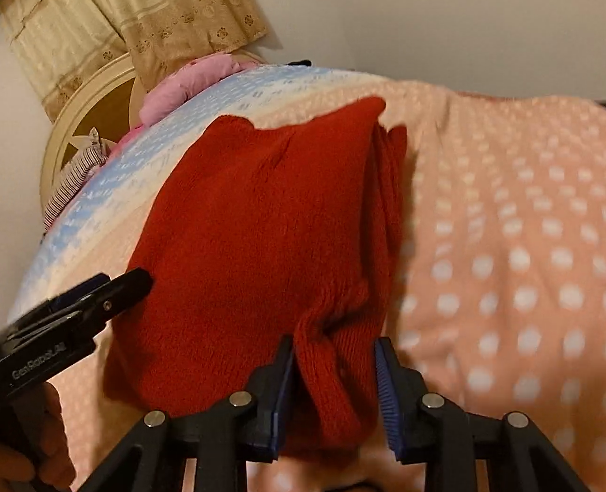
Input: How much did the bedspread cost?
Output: Can't tell from the photo.
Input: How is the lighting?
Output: Dim, warm indoor light.
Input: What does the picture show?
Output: Black grippers are at a folded red knit item on a bed with a polka-dot cover, with pillows and a curtain behind.
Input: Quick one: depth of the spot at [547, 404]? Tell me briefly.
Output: Estimated at 6.3 cm.
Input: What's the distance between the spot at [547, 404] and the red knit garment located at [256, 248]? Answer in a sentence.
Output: They're about 13.8 cm apart.
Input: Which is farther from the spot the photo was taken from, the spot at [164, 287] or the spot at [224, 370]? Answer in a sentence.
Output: I'd go with the spot at [164, 287].
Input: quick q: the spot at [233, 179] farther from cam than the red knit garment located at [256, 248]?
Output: Yes
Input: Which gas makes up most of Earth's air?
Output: Nitrogen.
